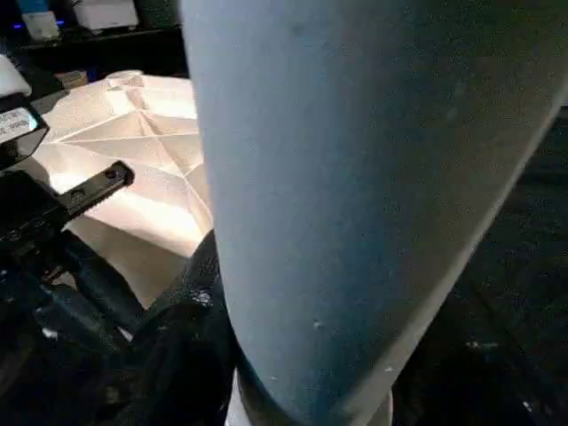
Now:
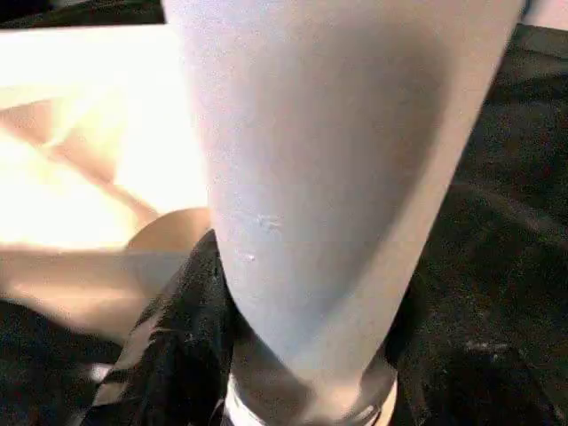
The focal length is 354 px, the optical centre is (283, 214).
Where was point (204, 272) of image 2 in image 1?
on the gripper
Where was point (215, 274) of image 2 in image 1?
on the gripper
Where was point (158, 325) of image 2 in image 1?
on the gripper
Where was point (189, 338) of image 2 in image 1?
on the gripper
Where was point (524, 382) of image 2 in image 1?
on the gripper
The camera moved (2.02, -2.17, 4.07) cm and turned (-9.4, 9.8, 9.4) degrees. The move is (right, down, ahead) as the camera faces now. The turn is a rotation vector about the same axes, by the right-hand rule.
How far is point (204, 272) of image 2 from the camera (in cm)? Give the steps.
In image 1: it moves with the camera, so can't triangulate
Estimated depth ≈ 7.7 cm
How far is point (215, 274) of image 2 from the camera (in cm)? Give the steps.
In image 1: it moves with the camera, so can't triangulate
Estimated depth ≈ 7.7 cm
